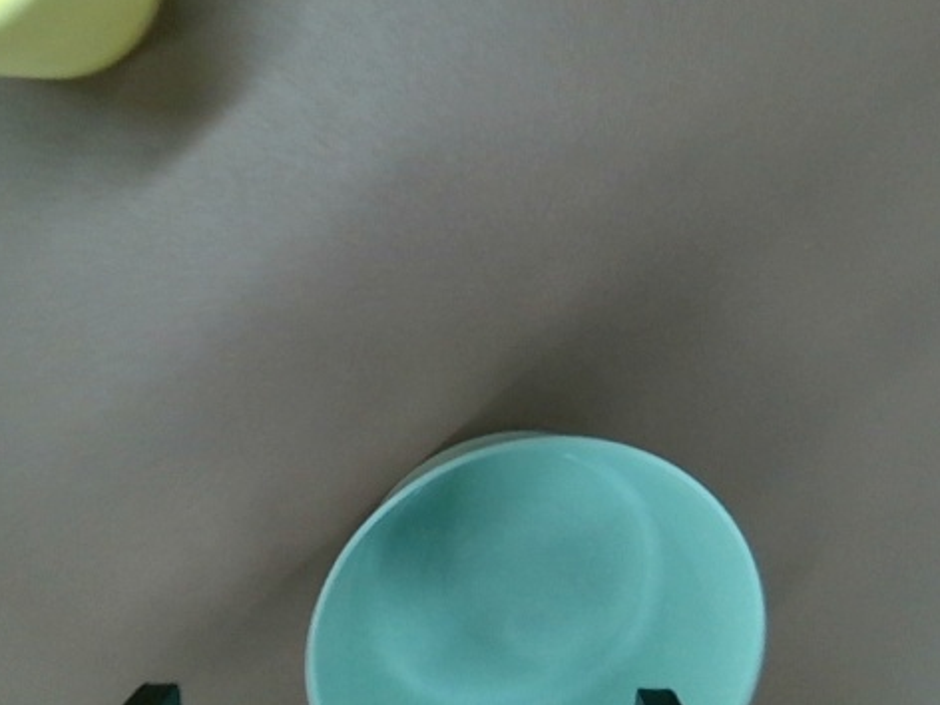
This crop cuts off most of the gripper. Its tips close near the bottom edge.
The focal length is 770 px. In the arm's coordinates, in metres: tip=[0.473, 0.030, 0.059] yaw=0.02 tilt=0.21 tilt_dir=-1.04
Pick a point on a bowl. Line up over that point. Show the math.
Bowl: at (536, 644)
Going straight down, the gripper lands at: (401, 558)
Error right in the picture ≈ 0.040 m
Error up in the picture ≈ -0.033 m
Picture right, in the arm's axes = (cos(yaw), sin(yaw)) = (cos(0.02), sin(0.02)) = (1.000, 0.020)
Picture up, in the arm's axes = (-sin(yaw), cos(yaw)) = (-0.020, 1.000)
Move = error right × picture right + error up × picture up = 0.040 × (1.000, 0.020) + (-0.033) × (-0.020, 1.000) = (0.041, -0.032) m
Target = tip + move = (0.473, 0.030) + (0.041, -0.032) = (0.514, -0.002) m
Distance to move = √(0.041² + (-0.032)²) = 0.052 m
Lined up before moving (within 0.02 m)? 0.052 ≥ 0.02, so no
